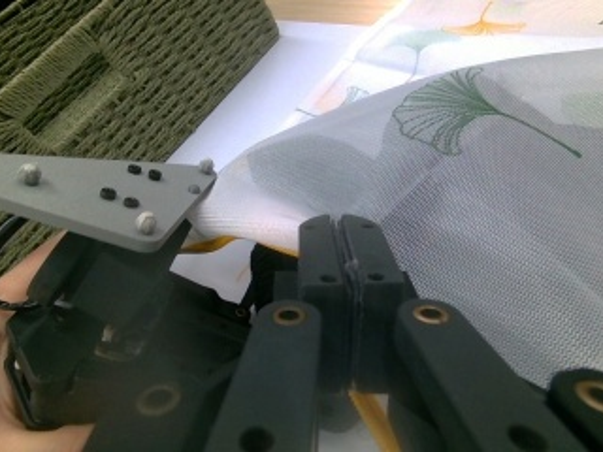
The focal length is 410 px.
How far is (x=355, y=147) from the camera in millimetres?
177

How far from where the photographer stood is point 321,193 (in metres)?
0.165

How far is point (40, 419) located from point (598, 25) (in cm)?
35.2

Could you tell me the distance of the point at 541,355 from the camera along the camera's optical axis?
147 mm

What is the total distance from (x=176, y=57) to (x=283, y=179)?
0.240m

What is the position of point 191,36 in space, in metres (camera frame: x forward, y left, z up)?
(0.348, 0.094, 0.162)

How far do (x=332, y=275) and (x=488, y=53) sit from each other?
0.261m

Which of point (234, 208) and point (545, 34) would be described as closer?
point (234, 208)

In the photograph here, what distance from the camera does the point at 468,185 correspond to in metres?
0.179

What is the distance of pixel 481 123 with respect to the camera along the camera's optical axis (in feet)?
0.641

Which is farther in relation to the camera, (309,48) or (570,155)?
(309,48)

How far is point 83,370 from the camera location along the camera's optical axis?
0.136 m

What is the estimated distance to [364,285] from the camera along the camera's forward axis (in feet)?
0.261

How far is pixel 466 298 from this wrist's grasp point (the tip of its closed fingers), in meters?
0.075

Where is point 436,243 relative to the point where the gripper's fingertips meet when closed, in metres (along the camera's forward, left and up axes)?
(0.054, -0.046, -0.001)

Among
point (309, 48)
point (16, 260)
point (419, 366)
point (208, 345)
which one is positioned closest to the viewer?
point (419, 366)

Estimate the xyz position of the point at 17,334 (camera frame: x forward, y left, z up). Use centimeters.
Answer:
(13.9, 9.7, -3.7)

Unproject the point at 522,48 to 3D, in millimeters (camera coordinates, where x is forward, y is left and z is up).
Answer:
(267, -145, 117)

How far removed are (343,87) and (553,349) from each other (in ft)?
0.783

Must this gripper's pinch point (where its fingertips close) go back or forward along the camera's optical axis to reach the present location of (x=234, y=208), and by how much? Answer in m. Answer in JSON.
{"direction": "forward", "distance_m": 0.029}

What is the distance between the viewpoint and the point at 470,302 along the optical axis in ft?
0.517

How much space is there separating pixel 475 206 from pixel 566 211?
0.144 feet

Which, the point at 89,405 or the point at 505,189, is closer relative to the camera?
the point at 89,405

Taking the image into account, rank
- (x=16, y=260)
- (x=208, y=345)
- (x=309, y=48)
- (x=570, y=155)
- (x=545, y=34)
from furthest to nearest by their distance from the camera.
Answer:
(x=309, y=48) > (x=16, y=260) > (x=545, y=34) > (x=570, y=155) > (x=208, y=345)

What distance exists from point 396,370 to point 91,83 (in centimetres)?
32.4

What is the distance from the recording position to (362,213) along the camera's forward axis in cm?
16.5

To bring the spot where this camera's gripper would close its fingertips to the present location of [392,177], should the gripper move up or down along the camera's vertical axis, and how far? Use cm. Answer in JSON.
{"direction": "up", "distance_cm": 2.7}
